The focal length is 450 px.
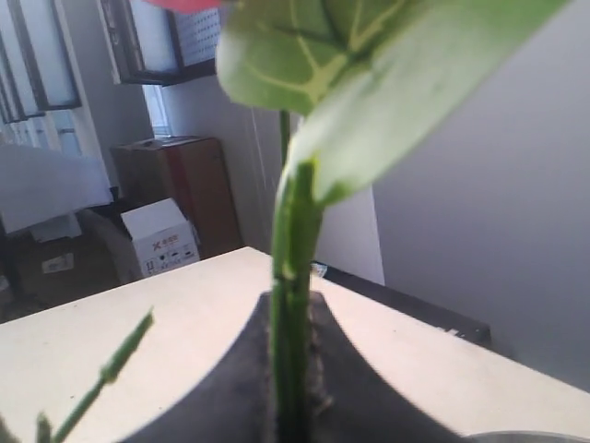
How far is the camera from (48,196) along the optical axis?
1787 millimetres

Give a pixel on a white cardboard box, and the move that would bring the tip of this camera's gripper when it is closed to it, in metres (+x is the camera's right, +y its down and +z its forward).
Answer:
(161, 236), offset (-0.482, 0.093, 1.545)

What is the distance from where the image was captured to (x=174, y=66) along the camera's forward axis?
216.8 cm

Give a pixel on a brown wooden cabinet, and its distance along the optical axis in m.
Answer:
[188, 188], 1.863 m

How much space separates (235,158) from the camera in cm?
187.8

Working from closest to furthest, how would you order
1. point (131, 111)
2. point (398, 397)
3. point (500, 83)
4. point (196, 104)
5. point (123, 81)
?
point (398, 397) → point (500, 83) → point (123, 81) → point (196, 104) → point (131, 111)

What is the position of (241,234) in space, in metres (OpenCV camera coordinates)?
(-0.234, 0.143, 2.010)

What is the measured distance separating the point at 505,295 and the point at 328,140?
2.964 ft

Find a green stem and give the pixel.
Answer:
[292, 305]

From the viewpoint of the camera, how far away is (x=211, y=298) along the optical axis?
2.464ft

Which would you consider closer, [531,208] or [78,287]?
[531,208]

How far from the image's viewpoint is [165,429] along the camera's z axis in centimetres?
6.1

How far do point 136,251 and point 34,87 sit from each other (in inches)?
88.13

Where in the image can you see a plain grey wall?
(498,221)

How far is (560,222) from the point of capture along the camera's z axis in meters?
0.743

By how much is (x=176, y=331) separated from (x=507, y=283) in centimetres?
60.6

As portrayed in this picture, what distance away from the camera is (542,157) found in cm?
74.3

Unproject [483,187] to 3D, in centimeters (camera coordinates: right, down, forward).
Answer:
(35.5, -2.8, 85.4)

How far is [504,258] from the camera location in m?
0.852

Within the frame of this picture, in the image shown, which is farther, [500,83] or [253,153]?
[253,153]

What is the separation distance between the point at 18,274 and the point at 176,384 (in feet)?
3.980
